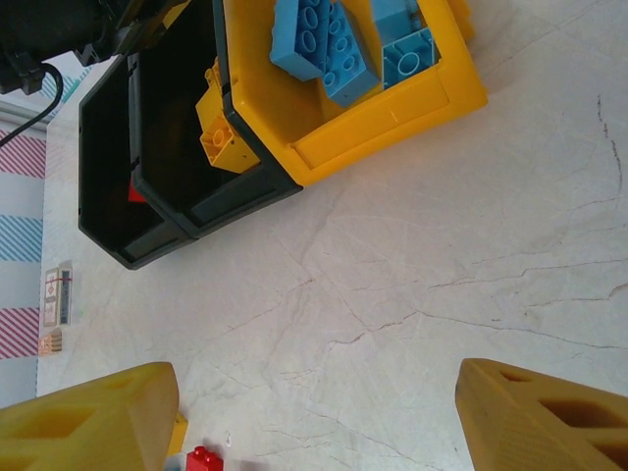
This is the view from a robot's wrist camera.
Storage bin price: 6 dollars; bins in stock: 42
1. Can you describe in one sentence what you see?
I see a marble-patterned surface with black bins and a yellow-orange bin holding toy building blocks, and the yellow tips of my gripper at the bottom of the view.
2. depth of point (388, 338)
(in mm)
234 millimeters
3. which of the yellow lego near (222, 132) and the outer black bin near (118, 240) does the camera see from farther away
The outer black bin
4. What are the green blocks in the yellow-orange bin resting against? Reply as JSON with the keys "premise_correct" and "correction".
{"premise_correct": false, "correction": "The blocks in the yellow-orange bin are blue, not green."}
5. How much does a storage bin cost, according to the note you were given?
6 dollars
